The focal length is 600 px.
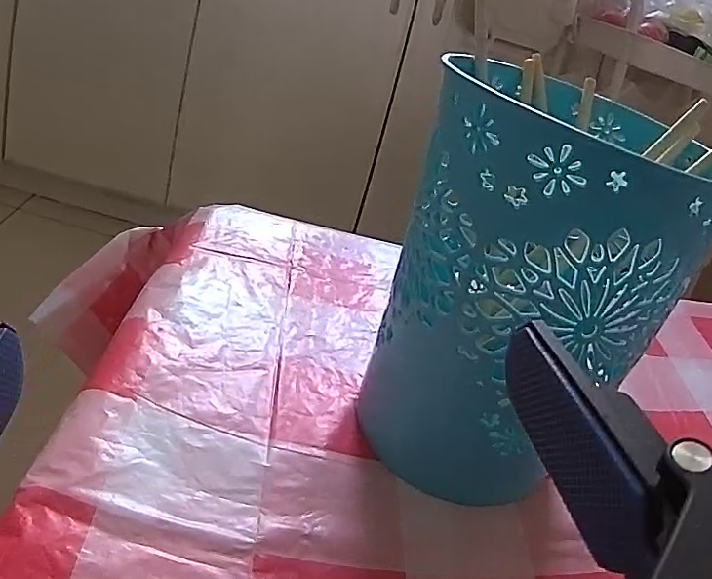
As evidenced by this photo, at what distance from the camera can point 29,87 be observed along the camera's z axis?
100.4 centimetres

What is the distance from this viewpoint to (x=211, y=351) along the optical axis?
28.1 cm

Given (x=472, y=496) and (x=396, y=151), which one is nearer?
(x=472, y=496)

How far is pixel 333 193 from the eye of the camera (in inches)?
44.63

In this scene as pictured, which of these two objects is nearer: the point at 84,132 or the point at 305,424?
the point at 305,424

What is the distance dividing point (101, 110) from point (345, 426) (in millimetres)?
989

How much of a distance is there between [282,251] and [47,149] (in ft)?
3.073

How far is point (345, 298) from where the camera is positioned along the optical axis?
14.18 inches

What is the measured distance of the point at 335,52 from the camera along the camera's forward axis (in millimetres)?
989

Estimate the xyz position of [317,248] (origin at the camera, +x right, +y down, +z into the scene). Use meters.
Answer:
(-0.026, -0.027, 0.399)

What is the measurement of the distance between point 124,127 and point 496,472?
1.034m

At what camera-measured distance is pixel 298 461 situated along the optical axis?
0.243 metres

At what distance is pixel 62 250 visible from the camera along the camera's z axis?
1031 millimetres

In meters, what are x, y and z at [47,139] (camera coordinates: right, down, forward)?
(-0.620, -0.286, 1.066)

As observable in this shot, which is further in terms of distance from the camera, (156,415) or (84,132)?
(84,132)

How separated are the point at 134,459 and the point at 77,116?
1028mm

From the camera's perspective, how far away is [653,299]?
0.188 m
